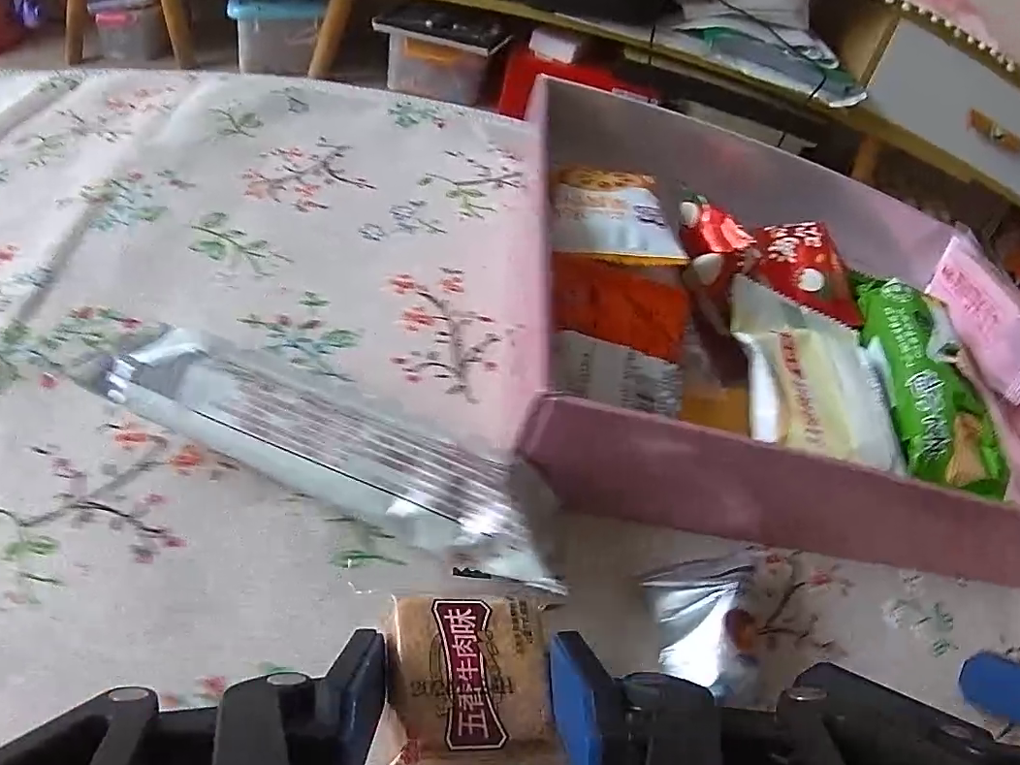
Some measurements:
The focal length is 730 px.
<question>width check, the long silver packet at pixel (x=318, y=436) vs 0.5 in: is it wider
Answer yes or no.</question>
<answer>Yes.</answer>
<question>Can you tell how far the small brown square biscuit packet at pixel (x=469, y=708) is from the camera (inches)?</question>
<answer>Roughly 5.2 in.</answer>
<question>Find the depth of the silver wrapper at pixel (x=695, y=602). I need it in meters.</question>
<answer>Roughly 0.185 m.</answer>
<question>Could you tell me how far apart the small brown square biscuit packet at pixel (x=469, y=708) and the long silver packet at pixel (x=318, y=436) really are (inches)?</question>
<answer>Roughly 2.9 in.</answer>
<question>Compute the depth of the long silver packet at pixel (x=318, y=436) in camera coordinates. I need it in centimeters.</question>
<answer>Roughly 17.1 cm.</answer>
